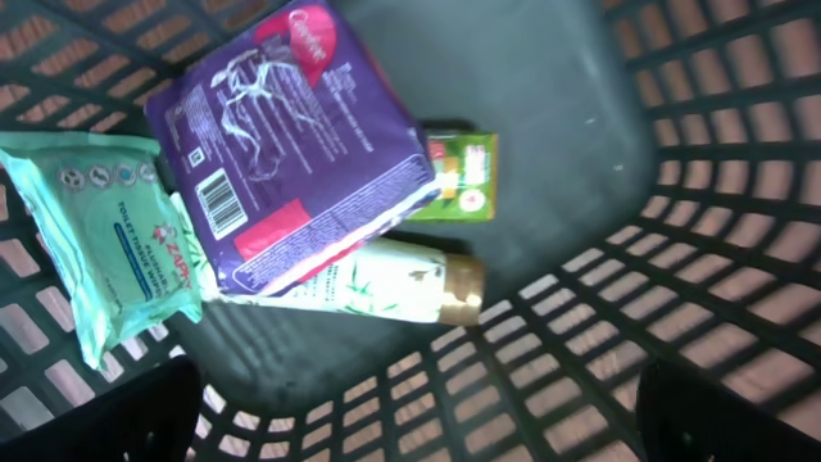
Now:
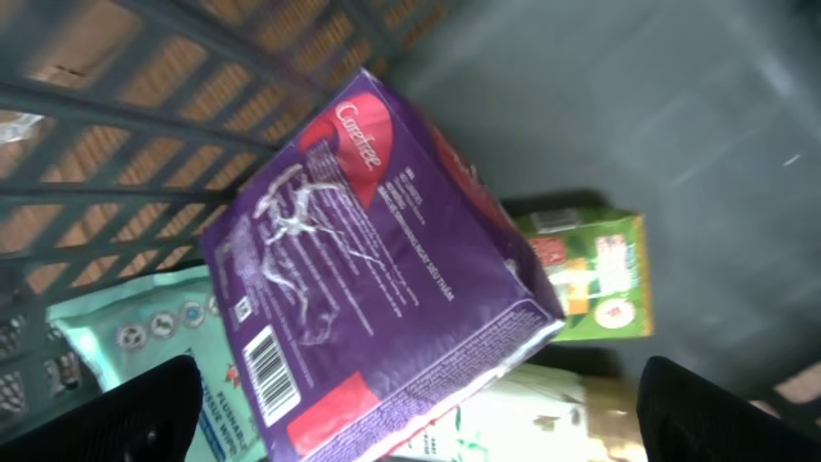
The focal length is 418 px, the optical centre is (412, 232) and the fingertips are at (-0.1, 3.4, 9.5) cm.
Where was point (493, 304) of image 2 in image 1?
[398, 156]
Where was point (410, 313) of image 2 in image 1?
[340, 159]
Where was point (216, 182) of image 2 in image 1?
[170, 55]
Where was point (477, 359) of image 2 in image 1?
[382, 196]
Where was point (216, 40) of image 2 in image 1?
out of view
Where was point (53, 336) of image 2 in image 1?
out of view
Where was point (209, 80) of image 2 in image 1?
out of view
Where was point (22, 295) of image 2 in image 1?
out of view
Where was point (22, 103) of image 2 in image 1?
out of view
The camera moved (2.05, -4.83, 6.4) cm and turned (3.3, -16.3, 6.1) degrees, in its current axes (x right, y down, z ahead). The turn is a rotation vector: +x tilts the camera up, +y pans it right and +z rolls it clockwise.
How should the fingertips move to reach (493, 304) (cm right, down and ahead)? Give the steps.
Same point in image 1: (398, 156)
Lens distortion: small
With the camera's turn undone = (398, 156) rotated by (-3.3, 16.3, -6.1) degrees = (512, 174)
Disparity in y = 174 − 304 = -130 px
Pixels from centre = 174 − 232 = -58 px
Depth = (focal length × move down − pixels from centre × move ahead) ÷ disparity = (418 × (-4.83) − (-58) × 6.4) ÷ (-130) = (-2018.94 − (-371.2)) ÷ (-130) = -1647.74 ÷ (-130) = 12.7 cm
Right of the camera = (x − centre x) × depth ÷ focal length = (493 − 412) × 12.7 ÷ 418 = 2.5 cm
Down from the camera = (y − centre y) × depth ÷ focal length = (304 − 232) × 12.7 ÷ 418 = 2.2 cm
Offset = (right, down, depth) − fingertips = (2.5, 2.2, 12.7) − (-0.1, 3.4, 9.5) = (2.6, -1.2, 3.2) cm
Between the fingers? no
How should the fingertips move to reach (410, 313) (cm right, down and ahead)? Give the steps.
Same point in image 1: (340, 159)
Lens distortion: small
With the camera's turn undone = (340, 159) rotated by (-3.3, 16.3, -6.1) degrees = (454, 186)
Disparity in y = 186 − 313 = -127 px
Pixels from centre = 186 − 232 = -46 px
Depth = (focal length × move down − pixels from centre × move ahead) ÷ disparity = (418 × (-4.83) − (-46) × 6.4) ÷ (-127) = (-2018.94 − (-294.4)) ÷ (-127) = -1724.54 ÷ (-127) = 13.6 cm
Right of the camera = (x − centre x) × depth ÷ focal length = (410 − 412) × 13.6 ÷ 418 = -0.1 cm
Down from the camera = (y − centre y) × depth ÷ focal length = (313 − 232) × 13.6 ÷ 418 = 2.6 cm
Offset = (right, down, depth) − fingertips = (-0.1, 2.6, 13.6) − (-0.1, 3.4, 9.5) = (0.0, -0.8, 4.1) cm
Between the fingers? no
